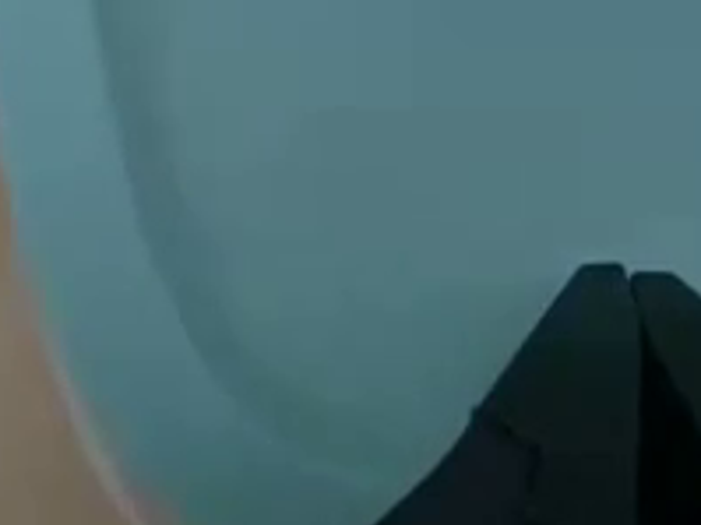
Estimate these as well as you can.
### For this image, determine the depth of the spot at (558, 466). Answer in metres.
Roughly 0.068 m

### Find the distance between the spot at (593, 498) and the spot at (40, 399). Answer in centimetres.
Roughly 12.7 cm

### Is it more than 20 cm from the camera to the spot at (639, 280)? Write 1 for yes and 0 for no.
0

